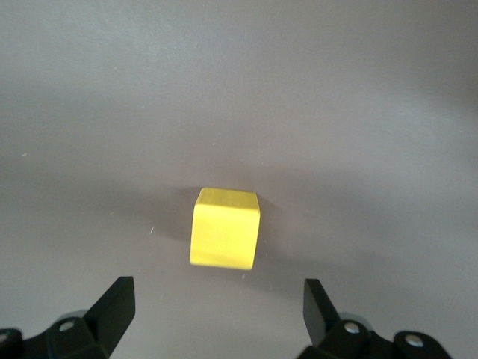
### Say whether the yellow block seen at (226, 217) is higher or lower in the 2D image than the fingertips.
higher

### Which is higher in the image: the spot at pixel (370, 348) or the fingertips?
the fingertips

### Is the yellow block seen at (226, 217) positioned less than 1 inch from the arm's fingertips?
no

